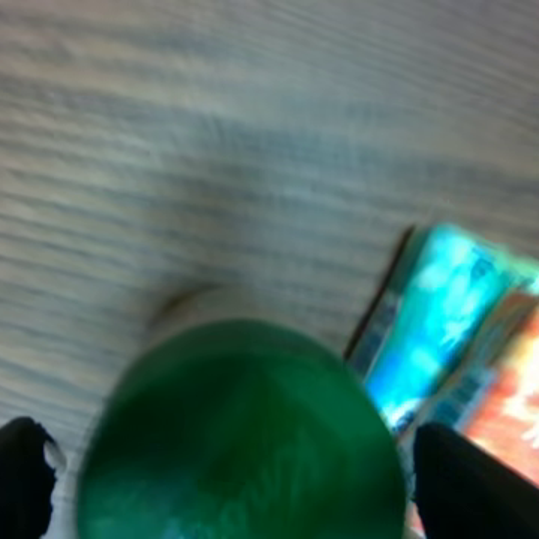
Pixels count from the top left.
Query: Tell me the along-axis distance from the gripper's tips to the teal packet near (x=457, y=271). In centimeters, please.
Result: 7.2 centimeters or so.
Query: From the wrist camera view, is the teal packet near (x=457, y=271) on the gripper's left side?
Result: no
